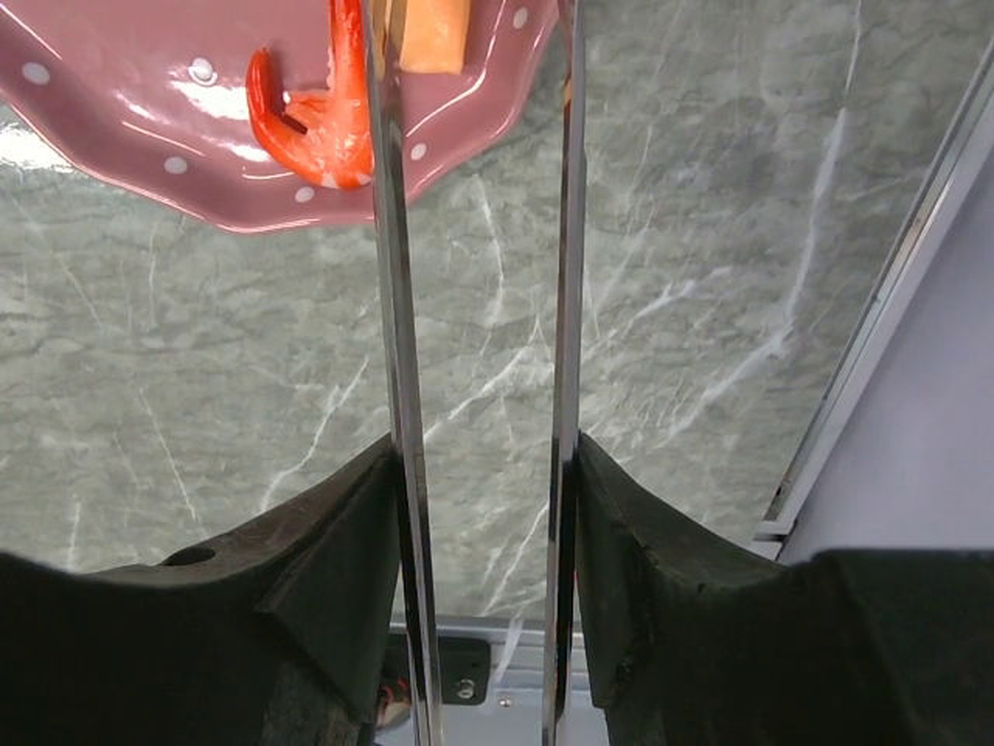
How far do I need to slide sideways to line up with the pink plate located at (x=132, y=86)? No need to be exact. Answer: For the pink plate located at (x=132, y=86): 5 in to the left.
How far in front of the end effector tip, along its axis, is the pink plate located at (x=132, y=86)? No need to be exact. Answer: 5 in along the approach axis.
